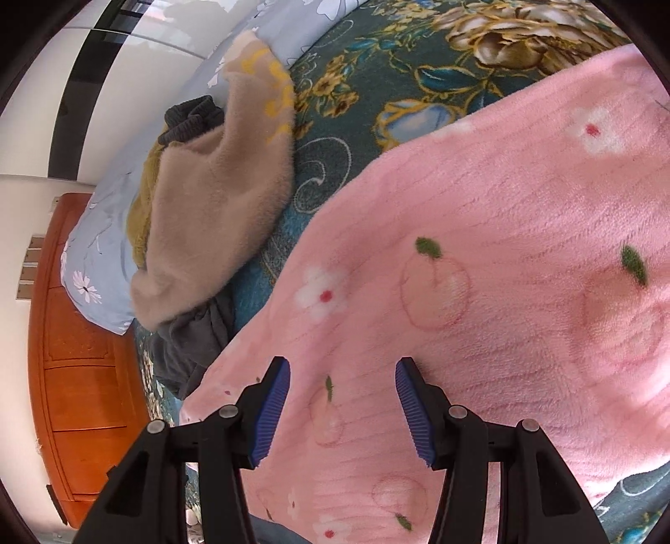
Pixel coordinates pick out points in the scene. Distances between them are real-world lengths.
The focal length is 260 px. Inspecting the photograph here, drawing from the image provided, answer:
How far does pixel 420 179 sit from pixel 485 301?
0.229 feet

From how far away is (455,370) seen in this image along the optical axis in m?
0.104

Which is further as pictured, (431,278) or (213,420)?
(431,278)

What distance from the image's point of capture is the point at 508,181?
9.4 centimetres

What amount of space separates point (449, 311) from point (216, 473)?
109 mm

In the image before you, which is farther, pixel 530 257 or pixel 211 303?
pixel 211 303

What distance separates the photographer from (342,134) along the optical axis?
0.678 feet

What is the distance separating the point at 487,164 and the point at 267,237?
0.700 ft

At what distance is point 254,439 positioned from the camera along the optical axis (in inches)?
2.63

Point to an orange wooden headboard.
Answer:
[80,377]

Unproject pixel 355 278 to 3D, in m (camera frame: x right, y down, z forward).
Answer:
(0.012, -0.005, 0.148)

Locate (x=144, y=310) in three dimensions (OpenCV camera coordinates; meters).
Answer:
(-0.300, 0.036, 0.321)

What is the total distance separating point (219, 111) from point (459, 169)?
376mm

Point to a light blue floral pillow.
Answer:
(96, 260)

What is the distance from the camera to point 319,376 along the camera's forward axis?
0.525ft

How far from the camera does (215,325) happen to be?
280 millimetres

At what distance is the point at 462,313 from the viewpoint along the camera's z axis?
0.105 m

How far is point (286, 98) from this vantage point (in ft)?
0.827

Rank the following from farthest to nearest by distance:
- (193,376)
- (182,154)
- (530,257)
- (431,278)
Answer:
1. (193,376)
2. (182,154)
3. (431,278)
4. (530,257)
